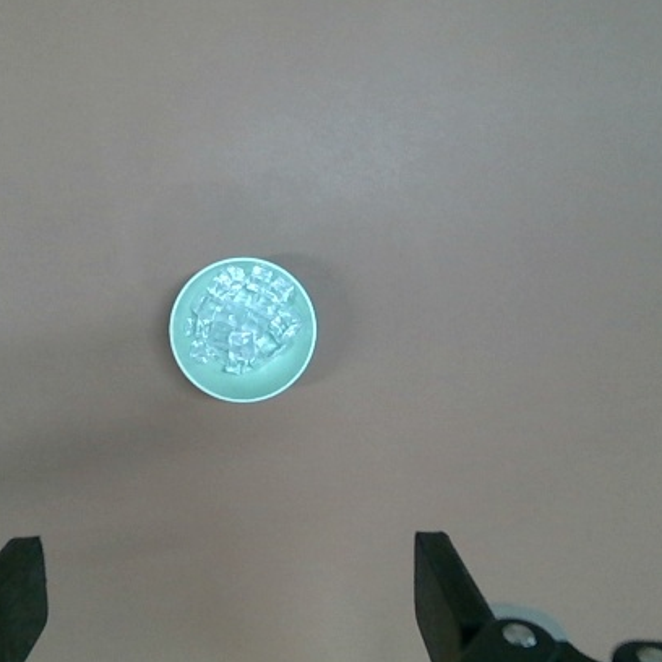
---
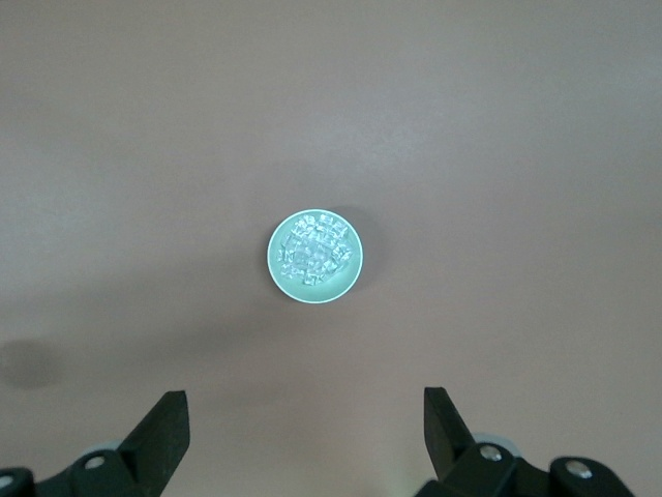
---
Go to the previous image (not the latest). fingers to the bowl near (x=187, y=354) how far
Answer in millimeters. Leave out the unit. 435
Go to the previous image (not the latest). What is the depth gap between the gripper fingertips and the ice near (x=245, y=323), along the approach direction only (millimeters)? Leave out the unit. 438
